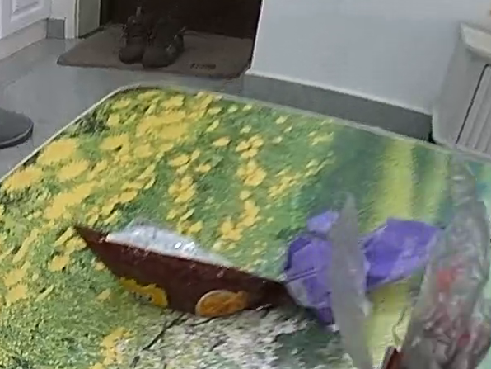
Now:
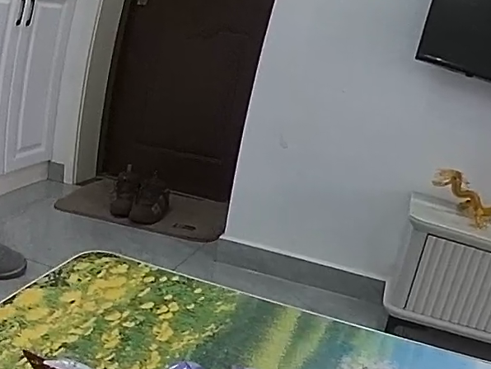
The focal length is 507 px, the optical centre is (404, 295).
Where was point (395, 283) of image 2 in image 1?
[445, 117]
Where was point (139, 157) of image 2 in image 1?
[147, 1]
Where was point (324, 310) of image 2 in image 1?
hidden
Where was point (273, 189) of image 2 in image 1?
[306, 19]
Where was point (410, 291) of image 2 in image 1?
[464, 125]
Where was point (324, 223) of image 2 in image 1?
[362, 53]
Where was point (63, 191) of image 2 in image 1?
[66, 47]
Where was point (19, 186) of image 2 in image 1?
[17, 49]
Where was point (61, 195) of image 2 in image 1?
[63, 50]
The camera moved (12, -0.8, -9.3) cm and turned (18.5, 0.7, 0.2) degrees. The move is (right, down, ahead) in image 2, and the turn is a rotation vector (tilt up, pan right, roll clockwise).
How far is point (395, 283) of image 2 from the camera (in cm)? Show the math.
Same point in image 1: (445, 117)
Lens distortion: too large to triangulate
Depth ~ 142.2 cm
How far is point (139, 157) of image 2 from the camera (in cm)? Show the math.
Same point in image 1: (147, 1)
Lens distortion: too large to triangulate
Depth ~ 219.6 cm
